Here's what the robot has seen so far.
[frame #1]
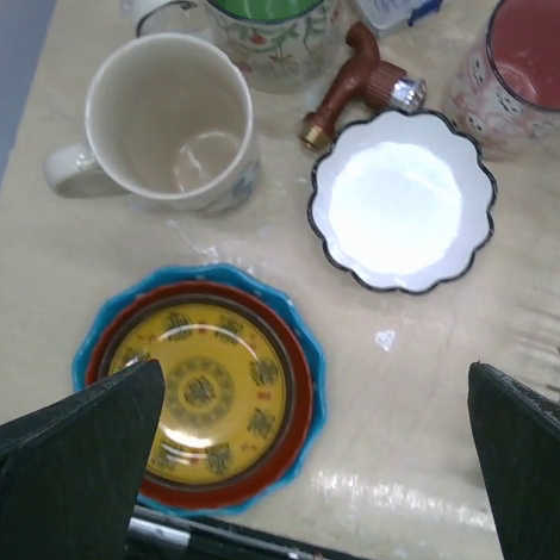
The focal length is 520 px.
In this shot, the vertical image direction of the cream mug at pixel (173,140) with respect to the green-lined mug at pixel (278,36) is down.
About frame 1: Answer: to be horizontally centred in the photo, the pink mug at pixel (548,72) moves left.
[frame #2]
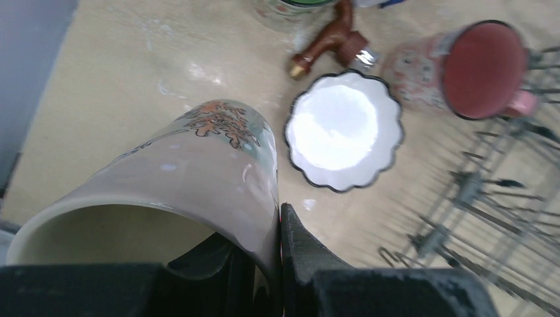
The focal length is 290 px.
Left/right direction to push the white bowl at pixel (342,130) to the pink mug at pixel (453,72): right.
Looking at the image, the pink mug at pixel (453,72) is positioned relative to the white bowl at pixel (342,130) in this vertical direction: up.
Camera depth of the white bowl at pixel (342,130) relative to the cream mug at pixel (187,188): farther.
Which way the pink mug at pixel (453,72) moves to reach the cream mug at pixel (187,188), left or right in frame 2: left.
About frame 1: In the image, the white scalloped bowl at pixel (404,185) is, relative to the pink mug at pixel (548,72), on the left.
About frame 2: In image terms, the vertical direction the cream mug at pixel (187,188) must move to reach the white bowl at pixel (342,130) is up.
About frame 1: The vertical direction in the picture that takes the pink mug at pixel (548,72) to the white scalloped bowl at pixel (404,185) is down.
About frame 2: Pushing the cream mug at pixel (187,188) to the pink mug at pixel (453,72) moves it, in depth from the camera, farther
